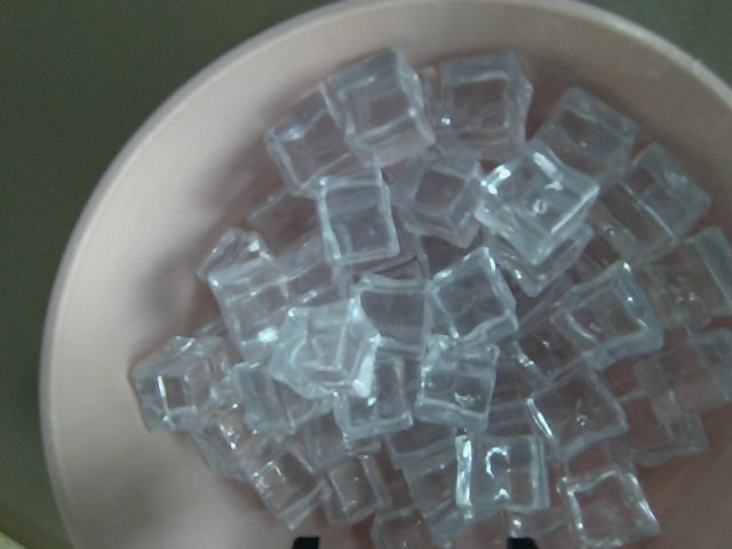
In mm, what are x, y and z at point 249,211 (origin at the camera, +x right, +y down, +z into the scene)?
(-40, -21, 178)

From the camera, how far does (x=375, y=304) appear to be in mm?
160

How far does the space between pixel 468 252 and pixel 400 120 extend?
44 mm

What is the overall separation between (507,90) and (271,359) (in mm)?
100

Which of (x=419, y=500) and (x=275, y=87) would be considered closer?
(x=275, y=87)

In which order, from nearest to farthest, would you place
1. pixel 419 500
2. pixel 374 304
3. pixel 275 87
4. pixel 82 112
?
1. pixel 275 87
2. pixel 374 304
3. pixel 419 500
4. pixel 82 112

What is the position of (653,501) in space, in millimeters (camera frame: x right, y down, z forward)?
(93, 74, 171)

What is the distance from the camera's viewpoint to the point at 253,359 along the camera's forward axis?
0.526 feet

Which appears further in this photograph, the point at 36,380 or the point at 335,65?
the point at 36,380

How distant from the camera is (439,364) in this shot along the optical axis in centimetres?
16.4

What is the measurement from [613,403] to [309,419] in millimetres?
97

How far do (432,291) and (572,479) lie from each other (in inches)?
3.11

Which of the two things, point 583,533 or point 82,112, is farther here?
point 82,112

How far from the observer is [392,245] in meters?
0.154

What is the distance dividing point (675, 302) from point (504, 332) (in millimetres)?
48

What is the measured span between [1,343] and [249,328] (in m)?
0.139

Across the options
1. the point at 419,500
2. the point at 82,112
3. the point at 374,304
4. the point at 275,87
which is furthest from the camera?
the point at 82,112

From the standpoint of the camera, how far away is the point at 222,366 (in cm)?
16.7

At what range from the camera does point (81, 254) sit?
0.123 meters

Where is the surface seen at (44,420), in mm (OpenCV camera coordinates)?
(-77, 35, 126)

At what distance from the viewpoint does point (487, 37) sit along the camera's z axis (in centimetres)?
13.5

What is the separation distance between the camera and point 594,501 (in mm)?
170

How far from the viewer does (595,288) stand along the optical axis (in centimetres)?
15.8
